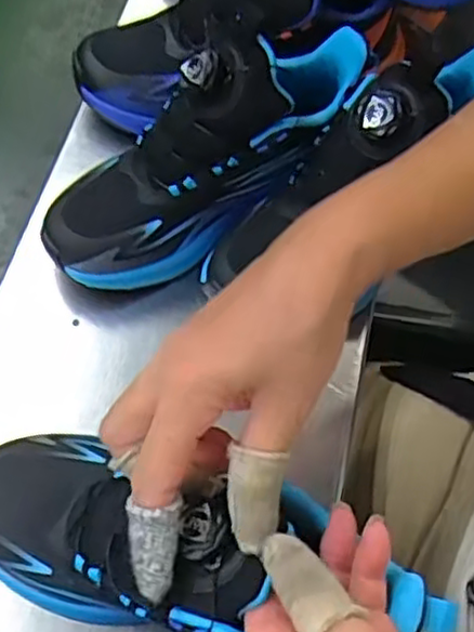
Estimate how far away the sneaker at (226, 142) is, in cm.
45.4
